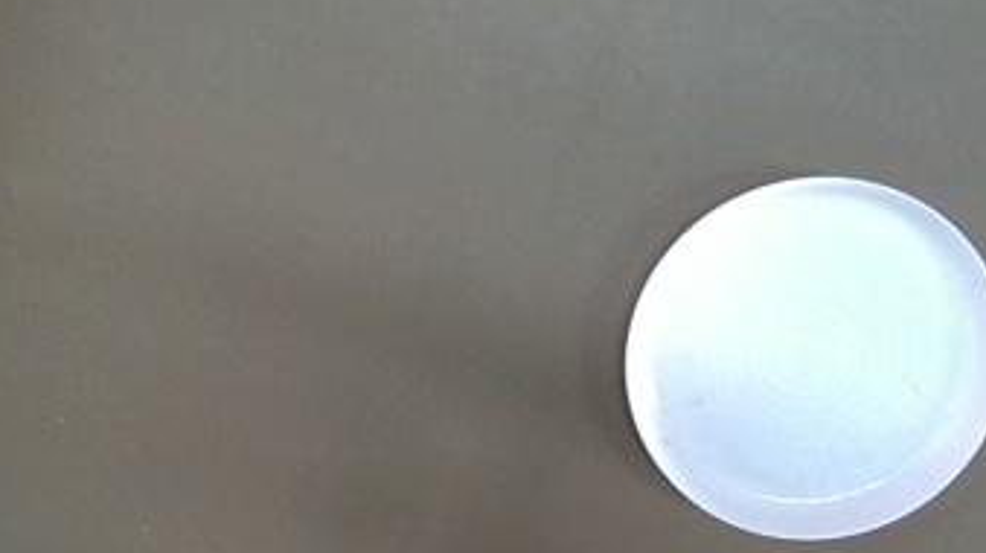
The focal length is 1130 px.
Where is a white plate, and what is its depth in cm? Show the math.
Location: (815, 356)
Endpoints: (683, 491), (950, 224)
Span in pixels = sqrt((950 - 683)^2 + (491 - 224)^2) = 378 px
Actual span ≈ 18.7 cm
Depth = focal length * actual span / span in pixels = 1130 * 18.7 / 378 = 55.9 cm
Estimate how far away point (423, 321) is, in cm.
60.1
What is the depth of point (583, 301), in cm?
58.8
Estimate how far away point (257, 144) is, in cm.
58.9
